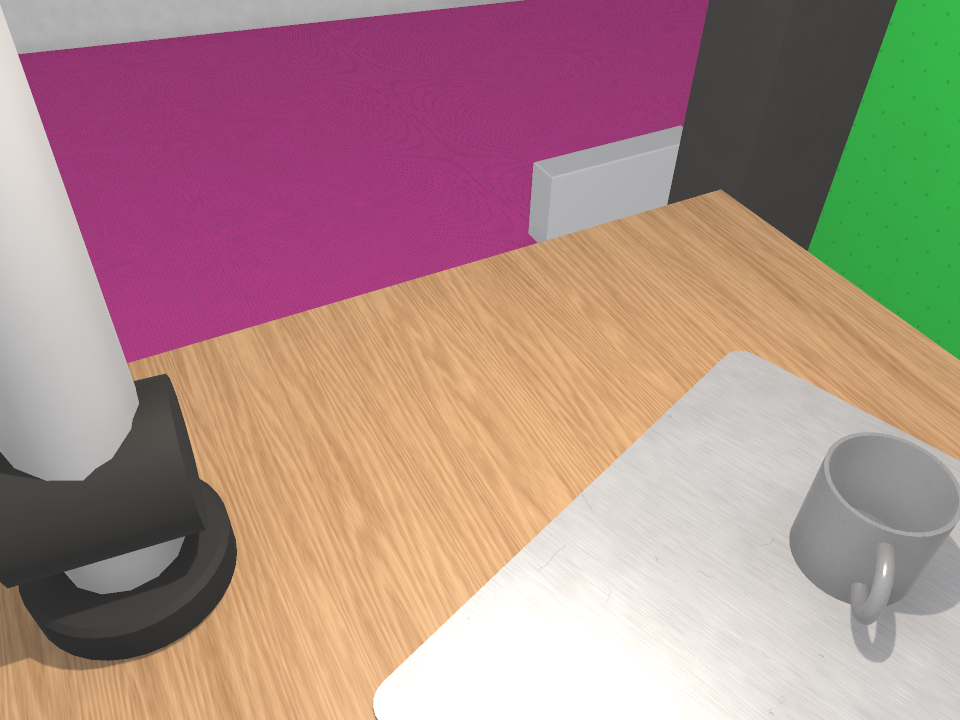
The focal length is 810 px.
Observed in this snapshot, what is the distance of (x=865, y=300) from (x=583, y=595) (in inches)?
17.31

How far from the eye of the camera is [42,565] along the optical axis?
1.427 ft

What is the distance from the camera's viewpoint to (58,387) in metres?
0.394

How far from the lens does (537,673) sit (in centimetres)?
49.1

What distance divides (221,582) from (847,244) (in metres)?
0.876

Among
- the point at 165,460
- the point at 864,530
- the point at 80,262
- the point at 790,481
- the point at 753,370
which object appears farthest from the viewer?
the point at 753,370

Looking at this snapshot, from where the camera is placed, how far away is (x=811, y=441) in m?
0.635

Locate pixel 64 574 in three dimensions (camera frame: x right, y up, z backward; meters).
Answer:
(-0.256, -0.132, -0.497)

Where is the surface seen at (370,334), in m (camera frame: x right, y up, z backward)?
(-0.098, 0.023, -0.721)

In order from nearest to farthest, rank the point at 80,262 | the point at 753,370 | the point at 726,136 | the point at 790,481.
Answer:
the point at 80,262 < the point at 790,481 < the point at 753,370 < the point at 726,136

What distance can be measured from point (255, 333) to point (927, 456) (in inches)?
21.03

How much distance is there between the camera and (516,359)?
2.299ft

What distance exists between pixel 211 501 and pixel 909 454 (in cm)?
46.4

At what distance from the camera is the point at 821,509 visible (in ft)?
1.684

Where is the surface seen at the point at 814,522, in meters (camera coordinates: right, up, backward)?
(0.217, -0.105, -0.523)

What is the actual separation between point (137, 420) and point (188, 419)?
206 mm

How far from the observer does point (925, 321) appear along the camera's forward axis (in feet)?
3.190

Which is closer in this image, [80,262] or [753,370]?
[80,262]

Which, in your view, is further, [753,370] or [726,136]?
[726,136]

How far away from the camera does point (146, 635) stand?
482mm

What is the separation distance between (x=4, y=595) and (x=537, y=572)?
1.142ft

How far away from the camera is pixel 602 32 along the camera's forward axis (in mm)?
3264

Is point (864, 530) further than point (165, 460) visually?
Yes
